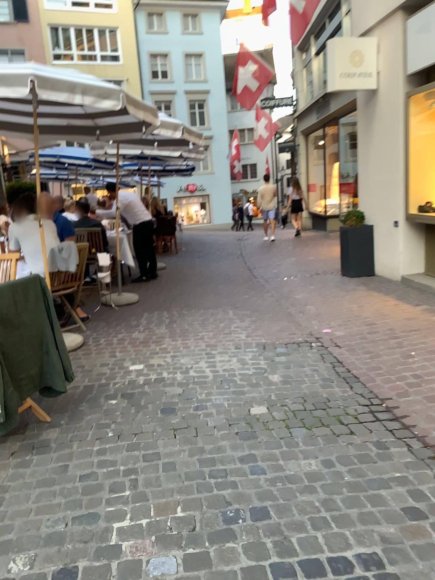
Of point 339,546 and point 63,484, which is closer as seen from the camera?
point 339,546

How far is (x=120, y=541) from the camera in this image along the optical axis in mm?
1802

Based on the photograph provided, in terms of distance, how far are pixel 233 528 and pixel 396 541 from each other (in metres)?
0.60

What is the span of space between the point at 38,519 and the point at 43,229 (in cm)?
309

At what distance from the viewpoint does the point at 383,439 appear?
250 cm

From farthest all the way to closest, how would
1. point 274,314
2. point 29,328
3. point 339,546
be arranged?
point 274,314, point 29,328, point 339,546

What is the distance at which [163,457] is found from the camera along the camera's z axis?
7.76 feet

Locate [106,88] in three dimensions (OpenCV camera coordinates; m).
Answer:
(-0.75, -1.33, 3.29)

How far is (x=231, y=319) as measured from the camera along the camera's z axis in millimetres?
4836

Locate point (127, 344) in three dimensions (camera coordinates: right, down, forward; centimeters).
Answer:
(-78, 53, 423)

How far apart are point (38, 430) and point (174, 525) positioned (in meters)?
1.18

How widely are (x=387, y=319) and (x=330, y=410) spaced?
191cm

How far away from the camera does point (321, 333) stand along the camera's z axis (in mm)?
4301

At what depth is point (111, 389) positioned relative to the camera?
10.7 ft

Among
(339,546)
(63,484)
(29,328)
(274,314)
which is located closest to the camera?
(339,546)

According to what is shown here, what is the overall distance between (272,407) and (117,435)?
91 cm

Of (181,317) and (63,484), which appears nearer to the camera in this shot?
(63,484)

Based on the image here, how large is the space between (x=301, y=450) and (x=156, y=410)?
3.05 ft

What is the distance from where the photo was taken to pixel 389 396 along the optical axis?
2986 millimetres

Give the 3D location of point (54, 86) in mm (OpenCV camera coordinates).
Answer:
(-1051, -1281, 3139)

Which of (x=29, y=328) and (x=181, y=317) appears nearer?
(x=29, y=328)

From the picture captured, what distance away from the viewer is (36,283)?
105 inches

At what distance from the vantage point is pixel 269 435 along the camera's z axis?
2.58 metres
